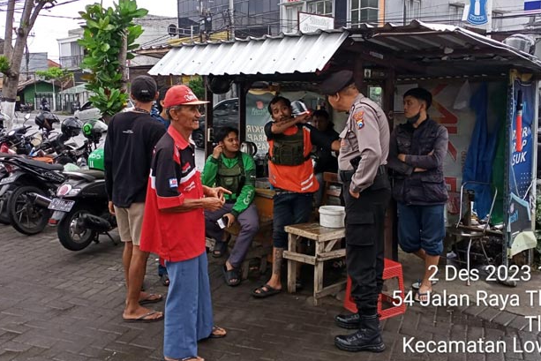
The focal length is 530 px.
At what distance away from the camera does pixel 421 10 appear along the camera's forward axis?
28.7 meters

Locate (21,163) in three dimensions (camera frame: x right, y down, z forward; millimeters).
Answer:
(-3184, -216, 6924)

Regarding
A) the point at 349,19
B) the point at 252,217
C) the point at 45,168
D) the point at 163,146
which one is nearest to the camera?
the point at 163,146

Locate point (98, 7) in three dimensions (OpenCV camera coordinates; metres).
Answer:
(-2.07, -2.08, 6.47)

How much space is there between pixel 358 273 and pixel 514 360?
117 centimetres

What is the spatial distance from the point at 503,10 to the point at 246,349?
110 feet

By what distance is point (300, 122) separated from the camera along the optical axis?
479 centimetres

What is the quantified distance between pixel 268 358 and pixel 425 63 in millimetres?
3199

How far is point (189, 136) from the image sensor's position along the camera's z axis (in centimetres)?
362

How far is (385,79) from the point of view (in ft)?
15.9

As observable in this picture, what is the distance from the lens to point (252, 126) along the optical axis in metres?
7.34

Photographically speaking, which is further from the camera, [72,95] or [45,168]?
[72,95]

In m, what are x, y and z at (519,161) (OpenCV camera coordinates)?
(2.40, -0.19, 5.11)

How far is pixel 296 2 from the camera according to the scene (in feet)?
93.2

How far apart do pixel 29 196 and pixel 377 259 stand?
490cm

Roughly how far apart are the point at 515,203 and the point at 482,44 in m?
1.77

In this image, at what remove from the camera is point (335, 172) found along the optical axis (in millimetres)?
5387

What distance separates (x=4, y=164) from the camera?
7.05 m

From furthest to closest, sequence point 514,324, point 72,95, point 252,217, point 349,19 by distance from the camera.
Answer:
1. point 72,95
2. point 349,19
3. point 252,217
4. point 514,324

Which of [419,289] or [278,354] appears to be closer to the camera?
[278,354]

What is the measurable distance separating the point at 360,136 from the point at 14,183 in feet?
16.5

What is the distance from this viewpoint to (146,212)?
3596mm

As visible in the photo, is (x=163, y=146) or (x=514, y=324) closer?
(x=163, y=146)
